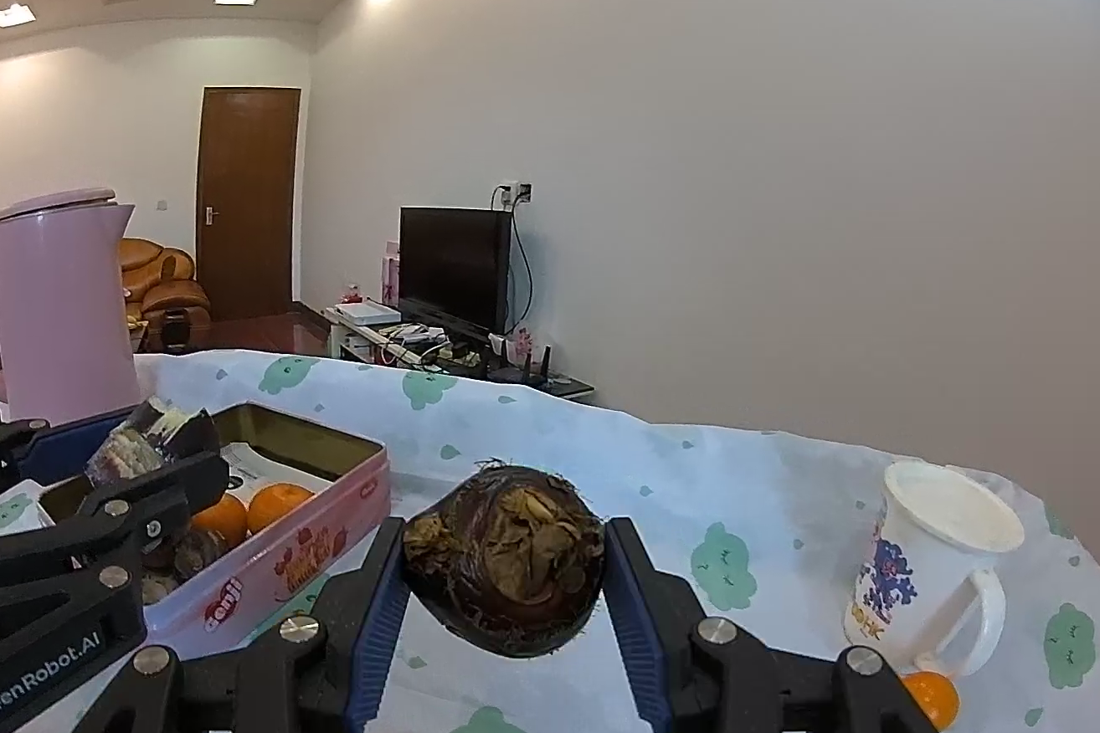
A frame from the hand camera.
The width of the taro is 4.0 cm.
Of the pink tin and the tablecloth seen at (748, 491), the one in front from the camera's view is the pink tin.
